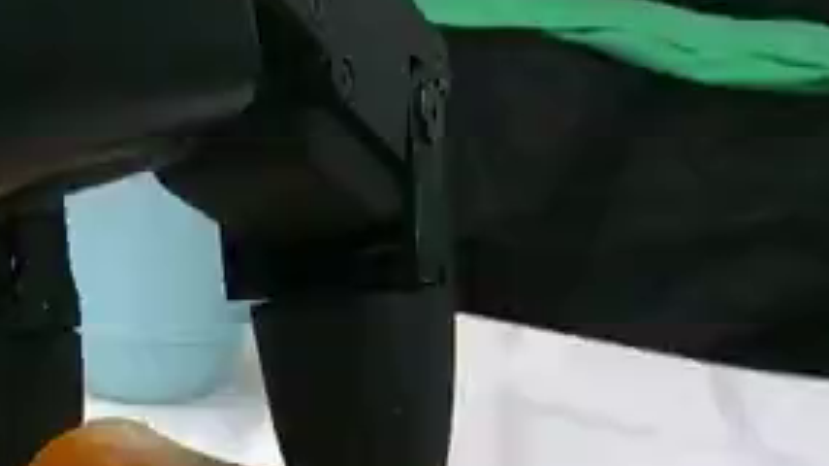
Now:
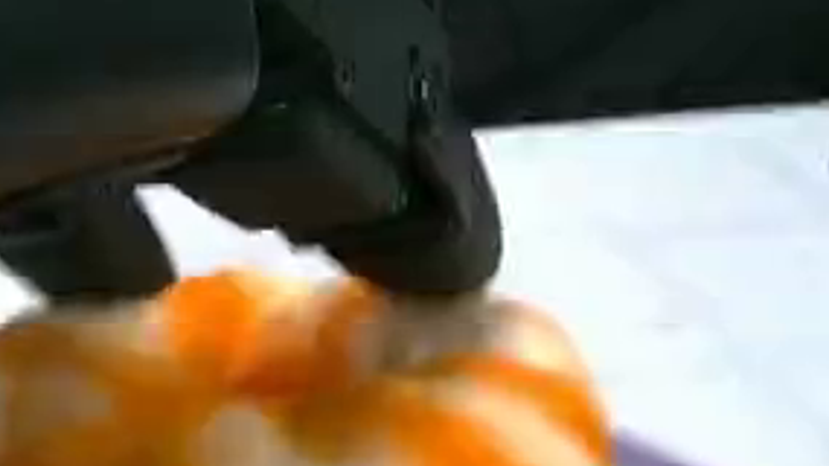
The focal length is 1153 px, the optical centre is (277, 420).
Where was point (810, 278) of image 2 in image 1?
out of view
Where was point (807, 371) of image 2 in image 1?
out of view
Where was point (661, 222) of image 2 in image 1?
out of view
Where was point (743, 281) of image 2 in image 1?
out of view
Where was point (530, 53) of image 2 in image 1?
out of view
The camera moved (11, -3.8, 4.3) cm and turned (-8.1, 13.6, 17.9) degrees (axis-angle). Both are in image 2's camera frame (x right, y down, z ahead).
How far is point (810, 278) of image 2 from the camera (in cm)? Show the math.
Same point in image 1: out of view, so can't triangulate
Estimated depth: about 39.4 cm
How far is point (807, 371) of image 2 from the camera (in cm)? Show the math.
Same point in image 1: out of view, so can't triangulate
Estimated depth: about 34.2 cm
